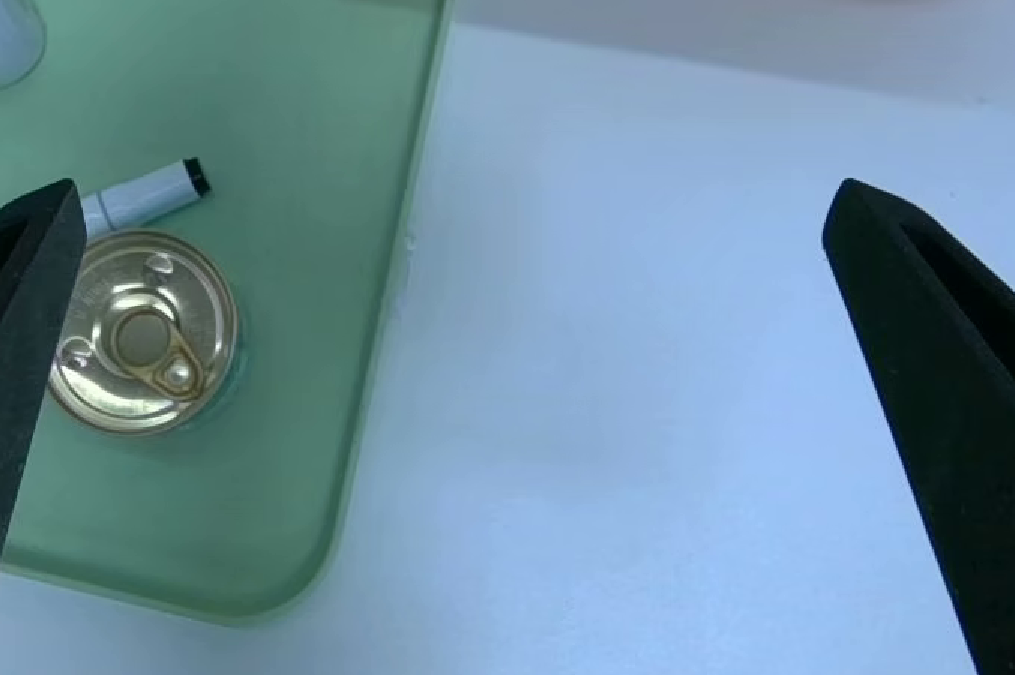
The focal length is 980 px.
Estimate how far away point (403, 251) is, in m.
0.347
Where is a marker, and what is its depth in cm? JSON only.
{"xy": [155, 194], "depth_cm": 34.1}
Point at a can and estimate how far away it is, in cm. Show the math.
Position in the image: (149, 336)
Edge pixels: (122, 434), (179, 241)
Size in the image = sqrt((179 - 122)**2 + (434 - 241)**2) = 201 px
Real size ~ 6.3 cm
Depth = focal length * real size / size in the image = 980 * 6.3 / 201 = 30.7 cm
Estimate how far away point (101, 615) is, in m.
0.325
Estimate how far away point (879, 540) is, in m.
0.316
